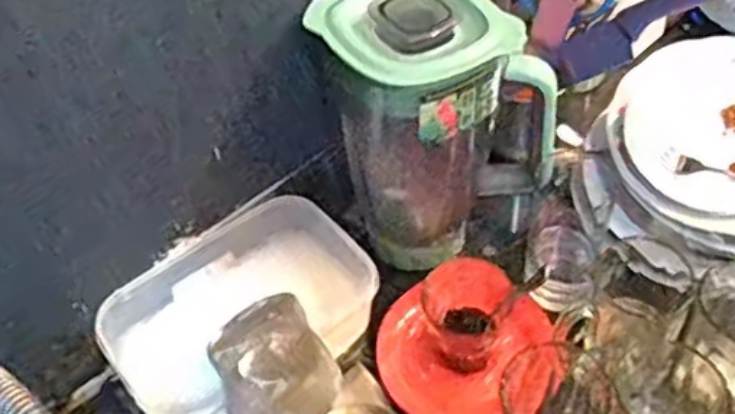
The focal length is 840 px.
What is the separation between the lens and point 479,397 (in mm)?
694

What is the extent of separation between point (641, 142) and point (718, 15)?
35.4cm

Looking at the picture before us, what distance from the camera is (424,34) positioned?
62.7cm

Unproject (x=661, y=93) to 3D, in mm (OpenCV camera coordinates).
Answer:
(270, -104, 736)

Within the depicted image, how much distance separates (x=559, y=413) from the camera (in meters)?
0.668

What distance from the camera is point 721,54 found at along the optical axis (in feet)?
2.493

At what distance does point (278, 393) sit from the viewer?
578 millimetres

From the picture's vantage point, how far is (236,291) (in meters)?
0.727

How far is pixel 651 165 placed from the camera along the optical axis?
0.706m

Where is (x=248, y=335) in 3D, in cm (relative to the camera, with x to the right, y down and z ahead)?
(-8.4, 9.1, 63.7)

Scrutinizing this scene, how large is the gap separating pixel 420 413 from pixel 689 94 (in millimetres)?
367

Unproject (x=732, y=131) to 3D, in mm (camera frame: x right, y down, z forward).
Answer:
(329, -68, 720)

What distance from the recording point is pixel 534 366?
66.6 cm

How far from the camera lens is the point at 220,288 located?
0.731 m
